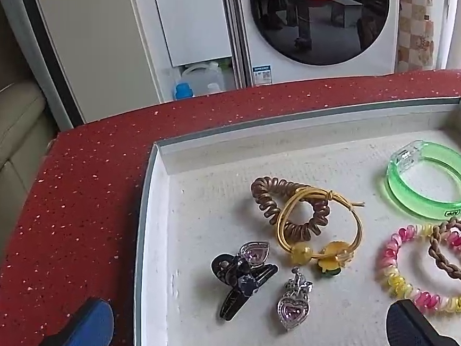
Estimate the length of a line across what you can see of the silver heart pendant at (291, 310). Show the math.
Real span ≈ 1.8 cm
Edges: (279, 318), (307, 301)
Span in pixels = √((307 - 279)² + (318 - 301)²) = 33 px
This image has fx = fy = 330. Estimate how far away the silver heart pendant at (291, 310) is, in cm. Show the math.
Distance from the camera = focal length · real span / span in pixels = 330 · 1.8 / 33 = 18.0 cm
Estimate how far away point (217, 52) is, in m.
1.105
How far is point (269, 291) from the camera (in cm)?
19.1
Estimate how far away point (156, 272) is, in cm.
20.0
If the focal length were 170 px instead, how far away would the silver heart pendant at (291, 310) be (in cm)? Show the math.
Distance from the camera = focal length · real span / span in pixels = 170 · 1.8 / 33 = 9.3 cm
